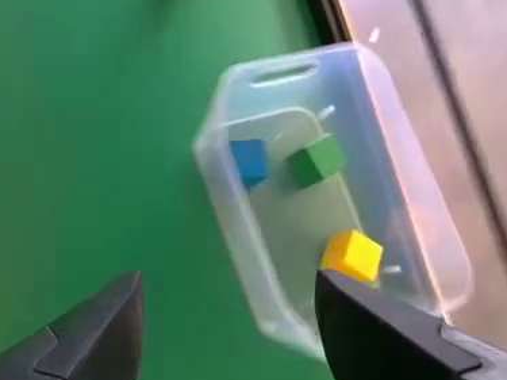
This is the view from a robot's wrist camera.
[request] Scanning the image from left to right, is the small yellow cube at (352, 254) passed before the small blue cube at (249, 161)?
1. yes 2. no
[reply] 2
[request] Viewing the camera frame through a mirror by mistake, on which side of the gripper would the small yellow cube at (352, 254) seem to be, left or right?
1. right 2. left
[reply] 2
[request] Sweeping left in the camera image, does the gripper travel toward or away from the small green cube at (321, 160)?
1. toward 2. away from
[reply] 2
